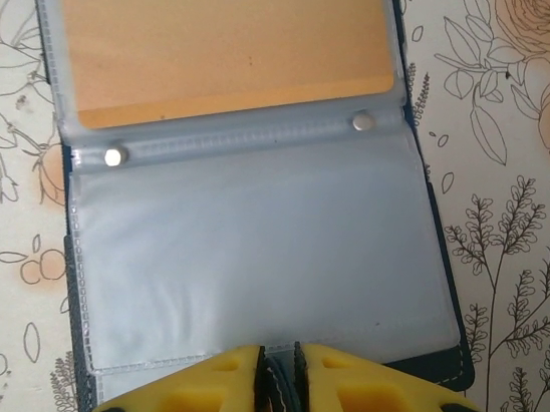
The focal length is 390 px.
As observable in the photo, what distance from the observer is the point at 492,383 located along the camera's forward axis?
0.400 ft

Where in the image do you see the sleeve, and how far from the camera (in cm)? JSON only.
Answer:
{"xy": [254, 265], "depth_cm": 10.3}

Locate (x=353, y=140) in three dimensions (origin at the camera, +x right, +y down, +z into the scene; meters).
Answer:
(0.023, -0.019, 0.113)

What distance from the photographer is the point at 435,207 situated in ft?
0.399

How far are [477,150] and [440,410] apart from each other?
3.53 inches

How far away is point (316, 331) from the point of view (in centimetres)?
10.1

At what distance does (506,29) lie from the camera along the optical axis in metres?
0.126

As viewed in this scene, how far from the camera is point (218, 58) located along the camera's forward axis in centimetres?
10.4

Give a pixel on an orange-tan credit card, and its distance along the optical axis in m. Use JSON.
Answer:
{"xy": [224, 49], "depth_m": 0.104}

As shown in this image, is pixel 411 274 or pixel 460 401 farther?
pixel 411 274

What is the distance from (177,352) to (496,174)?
0.110 m

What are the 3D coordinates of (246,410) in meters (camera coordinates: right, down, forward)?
(-0.005, 0.033, 0.062)

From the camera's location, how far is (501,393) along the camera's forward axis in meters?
0.122

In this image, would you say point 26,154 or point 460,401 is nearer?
point 460,401

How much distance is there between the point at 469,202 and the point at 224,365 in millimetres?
91

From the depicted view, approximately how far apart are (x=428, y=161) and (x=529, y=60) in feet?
0.159

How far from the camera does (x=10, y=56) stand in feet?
0.373

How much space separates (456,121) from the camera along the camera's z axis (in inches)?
4.88

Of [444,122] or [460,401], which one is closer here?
[460,401]
